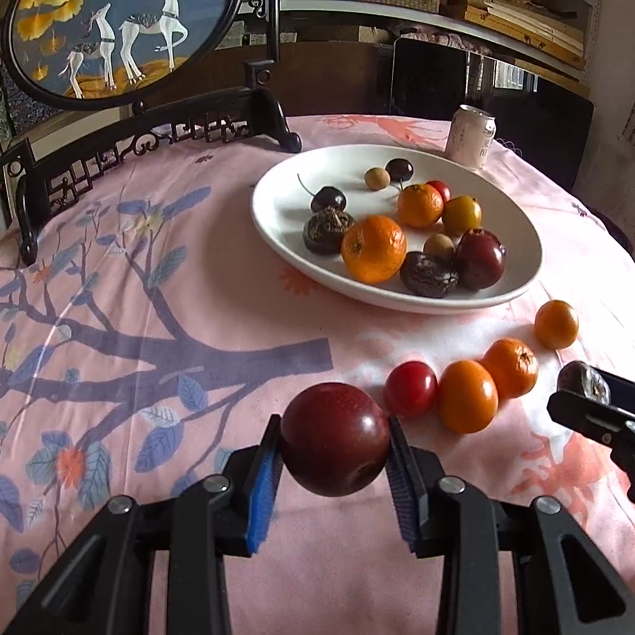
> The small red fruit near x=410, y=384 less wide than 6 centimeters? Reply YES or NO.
YES
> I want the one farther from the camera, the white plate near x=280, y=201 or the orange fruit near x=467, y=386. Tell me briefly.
Looks like the white plate.
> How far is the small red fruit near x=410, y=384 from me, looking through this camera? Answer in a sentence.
I'd estimate 16.2 centimeters.
